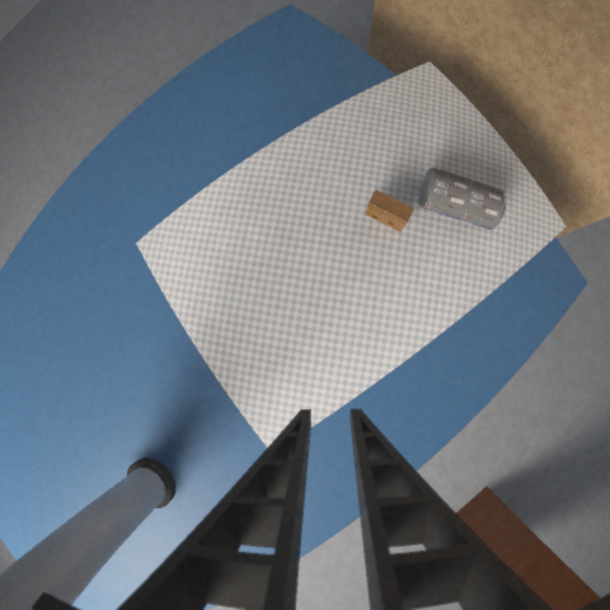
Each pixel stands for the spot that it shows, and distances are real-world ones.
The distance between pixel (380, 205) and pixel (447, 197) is 0.097 m.
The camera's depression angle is 84 degrees.
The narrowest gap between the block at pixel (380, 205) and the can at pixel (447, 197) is 0.020 m.
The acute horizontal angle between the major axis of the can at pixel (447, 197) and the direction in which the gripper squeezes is 14 degrees.
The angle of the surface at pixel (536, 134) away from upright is 0 degrees.
